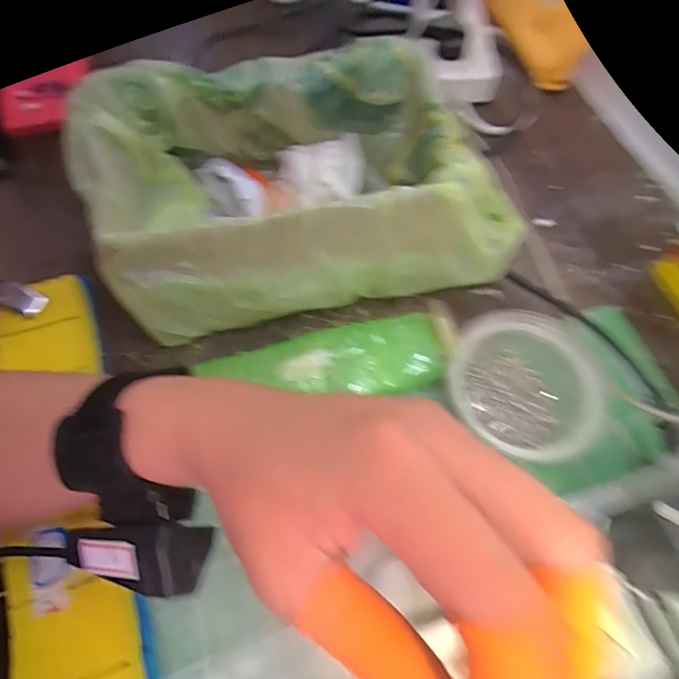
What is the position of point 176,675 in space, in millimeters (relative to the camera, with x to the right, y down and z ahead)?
(-92, 189, 255)

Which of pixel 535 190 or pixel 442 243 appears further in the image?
pixel 535 190

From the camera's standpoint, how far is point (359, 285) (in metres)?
0.34

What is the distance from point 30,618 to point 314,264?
0.850 feet

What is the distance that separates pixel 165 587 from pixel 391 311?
0.24 metres

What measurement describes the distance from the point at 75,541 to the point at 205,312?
0.16 metres

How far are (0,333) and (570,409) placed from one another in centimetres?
39.8

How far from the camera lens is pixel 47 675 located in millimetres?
233

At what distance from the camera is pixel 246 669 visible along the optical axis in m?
0.26

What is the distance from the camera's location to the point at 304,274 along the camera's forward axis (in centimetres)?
31.3

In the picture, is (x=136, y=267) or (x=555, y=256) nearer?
(x=136, y=267)

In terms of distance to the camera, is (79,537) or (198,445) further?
(79,537)

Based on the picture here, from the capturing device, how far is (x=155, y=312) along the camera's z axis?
0.31 meters

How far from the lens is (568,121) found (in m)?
0.47

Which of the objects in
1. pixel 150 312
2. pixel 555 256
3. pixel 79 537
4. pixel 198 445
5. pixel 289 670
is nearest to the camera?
pixel 198 445

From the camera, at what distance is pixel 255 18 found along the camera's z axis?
15.29 inches

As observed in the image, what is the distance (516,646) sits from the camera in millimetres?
99

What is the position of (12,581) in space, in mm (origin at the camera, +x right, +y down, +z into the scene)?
(-181, 134, 252)

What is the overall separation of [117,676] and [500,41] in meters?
0.61

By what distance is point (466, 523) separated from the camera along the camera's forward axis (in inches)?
4.61

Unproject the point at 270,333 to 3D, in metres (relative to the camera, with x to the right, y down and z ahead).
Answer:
(-0.053, -0.004, 0.346)

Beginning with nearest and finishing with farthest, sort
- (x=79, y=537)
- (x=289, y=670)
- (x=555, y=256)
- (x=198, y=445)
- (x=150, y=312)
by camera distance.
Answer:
(x=198, y=445)
(x=79, y=537)
(x=289, y=670)
(x=150, y=312)
(x=555, y=256)

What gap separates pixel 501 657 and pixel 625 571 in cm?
18.2
